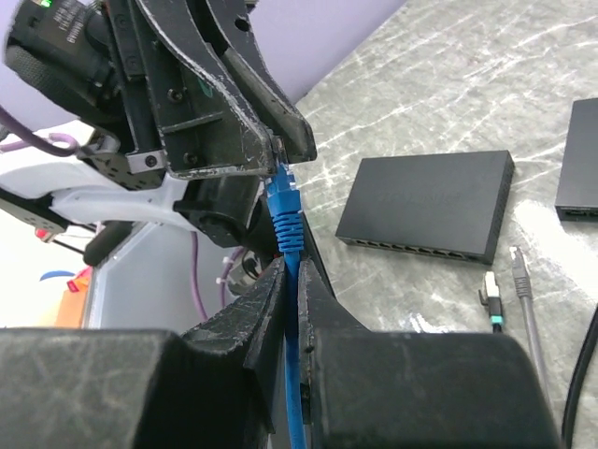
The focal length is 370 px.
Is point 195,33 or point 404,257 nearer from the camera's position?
point 195,33

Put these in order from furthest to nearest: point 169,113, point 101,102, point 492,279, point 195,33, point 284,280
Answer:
1. point 492,279
2. point 101,102
3. point 169,113
4. point 195,33
5. point 284,280

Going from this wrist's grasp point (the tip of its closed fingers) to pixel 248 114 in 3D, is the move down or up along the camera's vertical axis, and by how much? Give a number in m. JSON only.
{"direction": "up", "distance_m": 0.056}

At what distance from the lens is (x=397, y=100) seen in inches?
18.66

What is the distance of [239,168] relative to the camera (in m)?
0.145

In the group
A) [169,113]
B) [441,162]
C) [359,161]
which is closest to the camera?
[169,113]

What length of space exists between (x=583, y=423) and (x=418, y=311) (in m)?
0.135

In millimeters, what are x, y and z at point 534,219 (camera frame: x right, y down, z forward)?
(192, -3, 305)

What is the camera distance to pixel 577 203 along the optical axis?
0.267 m

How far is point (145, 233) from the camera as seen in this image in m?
0.789

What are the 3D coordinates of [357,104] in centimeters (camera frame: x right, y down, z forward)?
(7.3, -16.8, 52.2)

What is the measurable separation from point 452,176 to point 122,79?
28.2cm

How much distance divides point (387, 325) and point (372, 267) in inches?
2.54

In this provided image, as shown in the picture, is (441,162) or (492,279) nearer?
(492,279)

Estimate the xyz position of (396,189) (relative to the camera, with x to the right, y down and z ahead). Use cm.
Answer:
(9.3, -3.4, 37.9)

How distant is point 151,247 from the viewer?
0.738 metres

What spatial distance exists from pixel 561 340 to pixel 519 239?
84 mm

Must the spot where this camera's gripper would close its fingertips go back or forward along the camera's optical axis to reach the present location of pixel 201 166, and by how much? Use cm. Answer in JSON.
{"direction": "forward", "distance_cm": 3.1}

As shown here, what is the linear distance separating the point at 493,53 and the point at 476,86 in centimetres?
4.4

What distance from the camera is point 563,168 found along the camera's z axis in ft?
0.931

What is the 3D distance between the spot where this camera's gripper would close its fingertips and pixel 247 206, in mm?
251

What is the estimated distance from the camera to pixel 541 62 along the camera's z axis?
0.366 metres

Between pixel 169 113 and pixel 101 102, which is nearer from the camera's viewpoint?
pixel 169 113

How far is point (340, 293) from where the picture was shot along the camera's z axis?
398 millimetres

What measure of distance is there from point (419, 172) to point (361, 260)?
0.362 feet

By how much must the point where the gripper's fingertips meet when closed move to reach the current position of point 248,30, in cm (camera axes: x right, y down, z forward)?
(-2.1, -10.6, 1.7)

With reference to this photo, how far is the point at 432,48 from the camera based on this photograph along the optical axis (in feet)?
1.561
